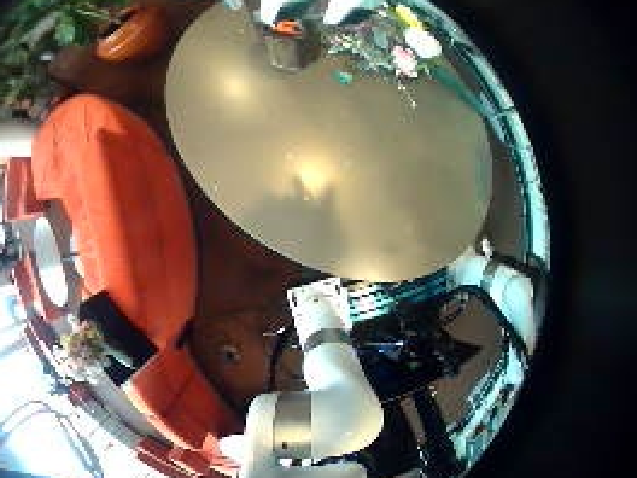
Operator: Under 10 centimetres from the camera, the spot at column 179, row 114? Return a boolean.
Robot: false
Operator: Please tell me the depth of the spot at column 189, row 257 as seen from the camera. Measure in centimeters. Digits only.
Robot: 78
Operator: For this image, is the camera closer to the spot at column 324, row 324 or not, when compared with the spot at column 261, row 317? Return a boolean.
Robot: true
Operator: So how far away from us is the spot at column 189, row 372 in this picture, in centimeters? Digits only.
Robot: 93
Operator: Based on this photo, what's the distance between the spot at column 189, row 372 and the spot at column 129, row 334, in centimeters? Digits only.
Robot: 95
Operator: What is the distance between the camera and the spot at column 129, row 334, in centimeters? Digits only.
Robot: 35
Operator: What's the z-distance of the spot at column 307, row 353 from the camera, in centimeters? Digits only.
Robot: 27
